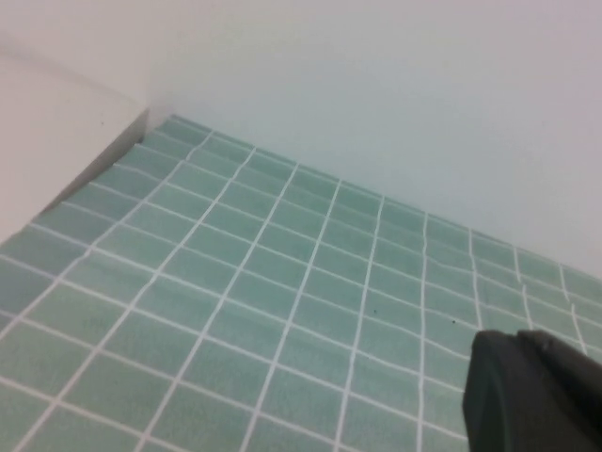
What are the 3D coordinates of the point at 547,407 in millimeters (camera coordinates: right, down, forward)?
(36, 25, 83)

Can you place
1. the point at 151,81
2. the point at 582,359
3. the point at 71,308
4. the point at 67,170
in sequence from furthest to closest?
the point at 151,81
the point at 67,170
the point at 71,308
the point at 582,359

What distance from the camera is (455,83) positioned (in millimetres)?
604

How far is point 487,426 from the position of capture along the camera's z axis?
0.326 ft

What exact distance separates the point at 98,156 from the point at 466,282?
0.386 m

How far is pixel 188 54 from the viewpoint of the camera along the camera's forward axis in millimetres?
656

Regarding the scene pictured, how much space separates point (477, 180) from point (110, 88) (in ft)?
1.479

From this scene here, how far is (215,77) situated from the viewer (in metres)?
0.663

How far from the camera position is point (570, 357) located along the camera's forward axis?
0.100m

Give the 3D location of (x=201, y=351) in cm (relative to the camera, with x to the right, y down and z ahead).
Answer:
(-6.5, 8.2, 39.8)

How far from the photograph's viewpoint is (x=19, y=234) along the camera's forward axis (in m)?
0.459

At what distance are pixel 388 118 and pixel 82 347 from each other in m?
0.413

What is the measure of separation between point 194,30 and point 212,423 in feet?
1.491

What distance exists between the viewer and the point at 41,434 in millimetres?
318

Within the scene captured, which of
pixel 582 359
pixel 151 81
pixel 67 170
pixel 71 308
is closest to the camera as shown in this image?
pixel 582 359

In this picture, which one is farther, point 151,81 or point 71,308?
point 151,81

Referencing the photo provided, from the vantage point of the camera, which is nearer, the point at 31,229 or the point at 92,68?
the point at 31,229

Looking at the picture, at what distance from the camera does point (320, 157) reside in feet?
2.243

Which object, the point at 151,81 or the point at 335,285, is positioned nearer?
the point at 335,285

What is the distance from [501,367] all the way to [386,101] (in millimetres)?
566

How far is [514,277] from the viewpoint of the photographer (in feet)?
1.965

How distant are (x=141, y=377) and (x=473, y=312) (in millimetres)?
306

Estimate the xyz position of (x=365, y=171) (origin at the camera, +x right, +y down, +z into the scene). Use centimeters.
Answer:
(8.4, -7.4, 67.9)
